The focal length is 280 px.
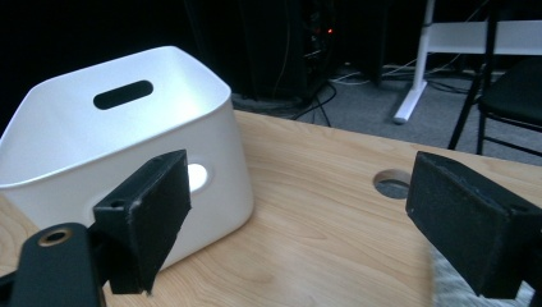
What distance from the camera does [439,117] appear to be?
56.63 inches

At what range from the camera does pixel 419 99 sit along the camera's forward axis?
1602 mm

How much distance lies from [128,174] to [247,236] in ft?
0.462

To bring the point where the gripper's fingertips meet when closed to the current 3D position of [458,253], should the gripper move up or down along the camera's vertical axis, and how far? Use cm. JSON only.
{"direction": "down", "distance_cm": 2.0}

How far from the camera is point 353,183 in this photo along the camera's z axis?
328mm

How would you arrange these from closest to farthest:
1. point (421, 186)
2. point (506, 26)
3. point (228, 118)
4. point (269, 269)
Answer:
point (421, 186) → point (228, 118) → point (269, 269) → point (506, 26)

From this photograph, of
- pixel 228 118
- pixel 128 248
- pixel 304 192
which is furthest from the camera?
pixel 304 192

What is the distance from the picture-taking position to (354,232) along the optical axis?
0.275m

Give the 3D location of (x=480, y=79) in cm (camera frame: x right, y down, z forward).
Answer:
(59.0, -20.6, 77.6)

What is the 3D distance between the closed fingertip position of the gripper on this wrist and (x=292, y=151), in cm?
28.5

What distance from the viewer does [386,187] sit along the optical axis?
12.86 inches

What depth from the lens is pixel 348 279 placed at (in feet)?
0.783

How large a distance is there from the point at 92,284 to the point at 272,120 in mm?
436

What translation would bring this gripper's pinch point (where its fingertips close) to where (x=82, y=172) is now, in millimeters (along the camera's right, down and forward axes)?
(-132, 6, 68)

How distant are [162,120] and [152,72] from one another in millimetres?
76

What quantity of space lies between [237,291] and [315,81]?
65.50 inches

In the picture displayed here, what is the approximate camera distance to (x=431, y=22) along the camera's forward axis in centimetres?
141.5

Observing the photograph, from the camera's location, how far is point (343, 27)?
6.070ft

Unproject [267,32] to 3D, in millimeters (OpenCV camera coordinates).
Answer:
(-14, -595, 1369)

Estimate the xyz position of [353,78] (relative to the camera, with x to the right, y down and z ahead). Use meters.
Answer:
(0.584, -0.525, 1.954)

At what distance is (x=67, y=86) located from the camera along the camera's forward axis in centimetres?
36.1

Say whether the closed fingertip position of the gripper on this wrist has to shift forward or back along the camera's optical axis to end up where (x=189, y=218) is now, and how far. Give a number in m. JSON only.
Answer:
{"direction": "forward", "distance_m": 0.134}

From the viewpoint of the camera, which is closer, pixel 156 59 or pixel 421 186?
pixel 421 186

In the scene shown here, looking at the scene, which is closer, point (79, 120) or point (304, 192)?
point (304, 192)

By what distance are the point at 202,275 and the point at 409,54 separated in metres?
1.932

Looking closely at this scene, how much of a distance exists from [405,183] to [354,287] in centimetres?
14.9

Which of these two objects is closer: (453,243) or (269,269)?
(453,243)
